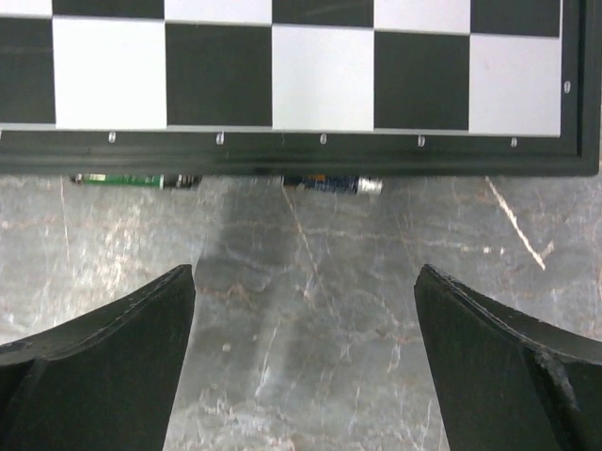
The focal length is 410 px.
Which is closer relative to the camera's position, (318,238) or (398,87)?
(398,87)

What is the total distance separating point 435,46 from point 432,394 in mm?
138

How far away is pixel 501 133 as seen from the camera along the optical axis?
0.147 metres

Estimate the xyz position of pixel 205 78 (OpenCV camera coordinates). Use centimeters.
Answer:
(-3.2, -5.0, 13.7)

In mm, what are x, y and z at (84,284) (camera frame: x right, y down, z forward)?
(-83, 23, 157)

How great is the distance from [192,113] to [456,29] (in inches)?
3.86

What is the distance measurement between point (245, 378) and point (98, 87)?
0.391ft

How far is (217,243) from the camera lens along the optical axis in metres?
0.160

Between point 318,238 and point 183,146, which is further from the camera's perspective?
point 318,238

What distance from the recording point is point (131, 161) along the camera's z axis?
137 mm

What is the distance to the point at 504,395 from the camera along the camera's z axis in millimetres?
81

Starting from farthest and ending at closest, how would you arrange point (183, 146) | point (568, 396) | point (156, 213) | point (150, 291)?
1. point (156, 213)
2. point (183, 146)
3. point (150, 291)
4. point (568, 396)

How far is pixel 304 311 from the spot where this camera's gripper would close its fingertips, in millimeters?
23

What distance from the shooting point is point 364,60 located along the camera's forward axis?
0.141 m

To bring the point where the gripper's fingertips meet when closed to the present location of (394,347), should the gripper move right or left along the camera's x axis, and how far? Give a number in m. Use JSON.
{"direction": "right", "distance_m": 0.037}

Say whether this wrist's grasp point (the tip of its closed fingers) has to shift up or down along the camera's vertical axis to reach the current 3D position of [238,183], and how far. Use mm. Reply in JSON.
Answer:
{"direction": "up", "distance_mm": 34}

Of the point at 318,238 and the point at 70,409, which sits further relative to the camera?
the point at 318,238

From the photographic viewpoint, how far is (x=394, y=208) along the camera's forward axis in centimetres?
16.6

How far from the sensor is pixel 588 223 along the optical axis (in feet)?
0.568

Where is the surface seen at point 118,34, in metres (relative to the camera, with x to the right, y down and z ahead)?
(-0.060, -0.063, 0.135)

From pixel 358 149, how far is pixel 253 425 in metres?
0.117

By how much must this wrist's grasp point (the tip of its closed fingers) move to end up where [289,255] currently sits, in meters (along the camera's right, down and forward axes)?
(-0.006, -0.005, 0.013)

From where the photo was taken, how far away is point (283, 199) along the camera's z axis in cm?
16.2

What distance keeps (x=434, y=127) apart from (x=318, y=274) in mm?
71

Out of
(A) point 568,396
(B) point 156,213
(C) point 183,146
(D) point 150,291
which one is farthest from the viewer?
(B) point 156,213

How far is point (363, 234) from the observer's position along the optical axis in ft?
0.542

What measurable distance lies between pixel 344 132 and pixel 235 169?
4.0 centimetres
